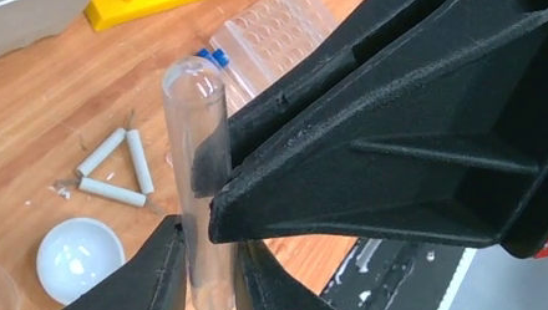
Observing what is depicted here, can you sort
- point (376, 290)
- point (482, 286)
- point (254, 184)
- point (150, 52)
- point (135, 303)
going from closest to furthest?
point (135, 303) → point (254, 184) → point (150, 52) → point (376, 290) → point (482, 286)

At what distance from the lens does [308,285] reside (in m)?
0.51

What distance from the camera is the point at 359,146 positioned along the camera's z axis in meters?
0.12

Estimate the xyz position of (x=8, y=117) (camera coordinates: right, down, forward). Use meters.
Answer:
(-0.209, -0.029, 0.401)

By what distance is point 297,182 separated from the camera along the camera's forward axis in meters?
0.12

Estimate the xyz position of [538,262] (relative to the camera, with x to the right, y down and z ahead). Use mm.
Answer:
(333, 137, 720)

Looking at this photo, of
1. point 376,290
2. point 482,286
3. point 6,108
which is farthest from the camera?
point 482,286

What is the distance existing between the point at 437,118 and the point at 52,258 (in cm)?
31.9

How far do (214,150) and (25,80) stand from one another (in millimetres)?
370

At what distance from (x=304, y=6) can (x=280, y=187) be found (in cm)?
52.6

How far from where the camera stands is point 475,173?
14.6 centimetres

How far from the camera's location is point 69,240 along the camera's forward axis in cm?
37.8

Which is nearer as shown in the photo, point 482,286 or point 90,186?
point 90,186

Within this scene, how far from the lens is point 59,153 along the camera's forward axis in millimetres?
415

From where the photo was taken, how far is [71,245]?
14.90 inches

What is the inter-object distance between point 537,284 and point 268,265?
0.69m

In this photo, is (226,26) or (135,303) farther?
(226,26)

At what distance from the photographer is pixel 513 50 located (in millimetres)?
126

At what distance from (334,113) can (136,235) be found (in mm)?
347

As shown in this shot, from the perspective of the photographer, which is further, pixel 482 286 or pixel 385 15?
pixel 482 286

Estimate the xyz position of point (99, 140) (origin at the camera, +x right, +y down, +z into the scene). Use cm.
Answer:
(-14.7, -1.3, 43.9)

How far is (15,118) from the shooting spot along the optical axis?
404mm

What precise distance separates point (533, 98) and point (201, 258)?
3.41 inches
